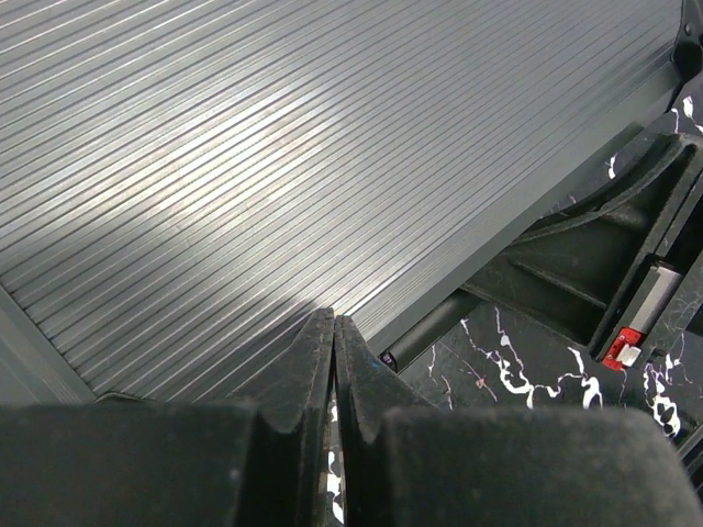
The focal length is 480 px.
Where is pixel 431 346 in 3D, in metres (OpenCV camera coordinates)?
(0.048, 0.050, 0.286)

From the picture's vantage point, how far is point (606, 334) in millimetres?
207

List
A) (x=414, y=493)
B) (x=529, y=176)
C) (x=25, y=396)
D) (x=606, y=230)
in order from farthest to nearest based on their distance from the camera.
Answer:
(x=606, y=230) > (x=529, y=176) > (x=25, y=396) > (x=414, y=493)

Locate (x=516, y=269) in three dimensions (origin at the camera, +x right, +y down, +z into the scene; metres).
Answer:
(0.079, 0.003, 0.228)

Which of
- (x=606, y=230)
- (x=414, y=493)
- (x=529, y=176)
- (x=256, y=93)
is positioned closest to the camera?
(x=414, y=493)

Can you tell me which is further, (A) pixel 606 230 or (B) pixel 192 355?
(A) pixel 606 230

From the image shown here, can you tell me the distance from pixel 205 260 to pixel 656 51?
21.3 cm

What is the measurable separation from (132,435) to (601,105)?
22.0 centimetres

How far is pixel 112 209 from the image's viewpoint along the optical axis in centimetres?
12.5

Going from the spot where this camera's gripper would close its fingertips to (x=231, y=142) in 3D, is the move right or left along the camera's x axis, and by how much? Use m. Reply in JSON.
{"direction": "left", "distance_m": 0.029}

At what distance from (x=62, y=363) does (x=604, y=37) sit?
0.758 feet

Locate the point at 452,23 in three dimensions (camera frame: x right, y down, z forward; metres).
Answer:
(0.036, -0.086, 0.171)

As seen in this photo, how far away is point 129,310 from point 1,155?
0.049 m

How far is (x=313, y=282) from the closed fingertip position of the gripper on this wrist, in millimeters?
14

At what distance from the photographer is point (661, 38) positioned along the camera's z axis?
211 millimetres

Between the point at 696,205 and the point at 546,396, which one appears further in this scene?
the point at 546,396

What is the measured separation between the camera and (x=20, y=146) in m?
0.116

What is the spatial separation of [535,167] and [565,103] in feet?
0.102

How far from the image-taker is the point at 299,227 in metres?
0.148

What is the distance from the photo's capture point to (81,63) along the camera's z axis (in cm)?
12.2

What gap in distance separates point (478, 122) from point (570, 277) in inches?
3.53

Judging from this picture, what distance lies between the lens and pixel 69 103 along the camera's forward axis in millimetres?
121

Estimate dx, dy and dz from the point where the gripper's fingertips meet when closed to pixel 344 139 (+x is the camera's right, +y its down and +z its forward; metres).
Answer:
(0.004, -0.059, 0.005)

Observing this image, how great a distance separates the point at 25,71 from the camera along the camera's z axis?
0.383 ft

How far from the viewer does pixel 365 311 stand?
158 millimetres

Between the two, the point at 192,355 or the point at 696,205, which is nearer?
the point at 192,355

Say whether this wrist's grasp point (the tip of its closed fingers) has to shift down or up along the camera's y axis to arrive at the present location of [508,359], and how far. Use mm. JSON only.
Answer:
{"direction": "down", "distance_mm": 43}
